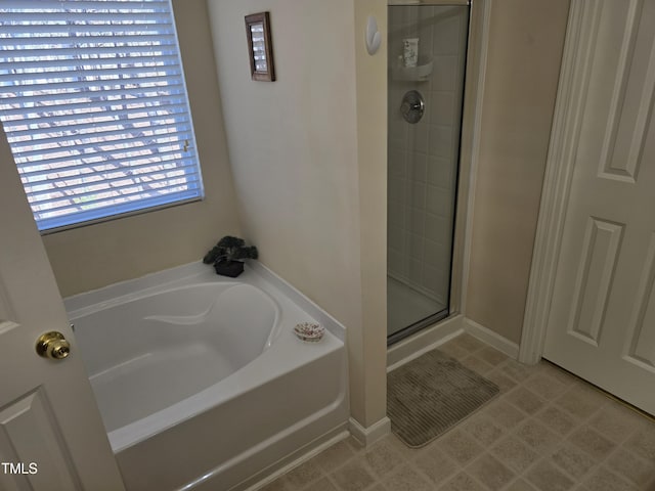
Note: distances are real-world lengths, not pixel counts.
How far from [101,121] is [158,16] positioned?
1.75ft

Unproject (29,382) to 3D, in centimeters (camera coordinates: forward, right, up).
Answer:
(114, -74, -34)

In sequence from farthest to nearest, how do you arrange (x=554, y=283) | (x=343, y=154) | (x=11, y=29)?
(x=554, y=283) > (x=11, y=29) > (x=343, y=154)

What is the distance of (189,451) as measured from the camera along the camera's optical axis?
1.55 meters

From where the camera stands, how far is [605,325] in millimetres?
2004

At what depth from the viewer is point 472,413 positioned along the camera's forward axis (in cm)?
204

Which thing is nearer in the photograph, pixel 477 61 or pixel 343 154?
pixel 343 154

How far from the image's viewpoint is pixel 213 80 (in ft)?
7.48

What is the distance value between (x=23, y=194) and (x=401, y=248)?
6.16 feet

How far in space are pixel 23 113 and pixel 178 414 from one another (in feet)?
4.55

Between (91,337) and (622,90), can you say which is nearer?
(622,90)

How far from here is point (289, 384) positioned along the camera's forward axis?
5.62 feet

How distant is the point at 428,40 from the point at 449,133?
1.46ft

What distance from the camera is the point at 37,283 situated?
1122 mm

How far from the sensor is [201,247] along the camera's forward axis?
2508 millimetres

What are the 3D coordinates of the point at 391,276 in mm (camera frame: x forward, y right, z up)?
(2502, 349, -170)

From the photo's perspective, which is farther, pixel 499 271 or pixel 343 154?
pixel 499 271

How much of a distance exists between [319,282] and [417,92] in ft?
3.62

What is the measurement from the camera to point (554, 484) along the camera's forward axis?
5.58 ft

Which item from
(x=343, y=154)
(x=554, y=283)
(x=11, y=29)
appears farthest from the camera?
(x=554, y=283)

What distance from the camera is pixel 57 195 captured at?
205 centimetres

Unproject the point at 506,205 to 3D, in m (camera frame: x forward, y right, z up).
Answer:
(2.16, 0.84, 0.19)

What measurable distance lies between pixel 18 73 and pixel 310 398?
1.74m
